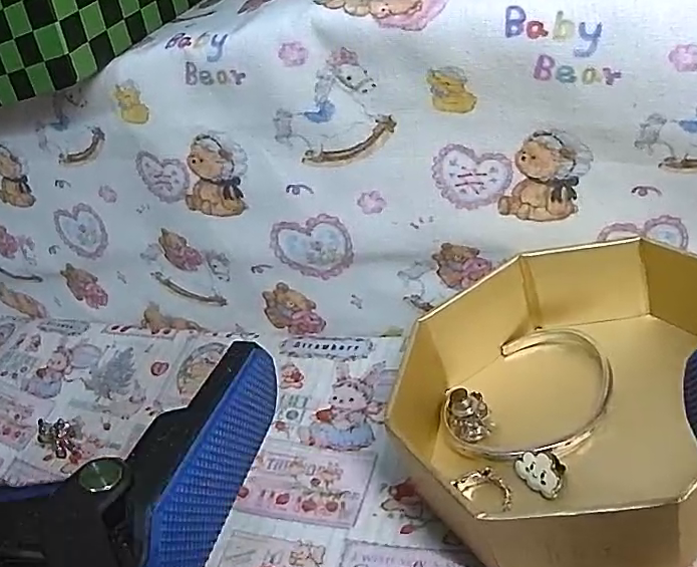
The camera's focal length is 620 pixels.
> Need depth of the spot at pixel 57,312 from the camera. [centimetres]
34.7
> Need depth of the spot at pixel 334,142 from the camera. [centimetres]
22.2
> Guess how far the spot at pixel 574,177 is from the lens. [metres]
0.202
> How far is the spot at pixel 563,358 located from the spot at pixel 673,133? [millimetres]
96
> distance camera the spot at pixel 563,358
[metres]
0.226
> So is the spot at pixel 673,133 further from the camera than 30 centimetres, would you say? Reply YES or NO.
NO
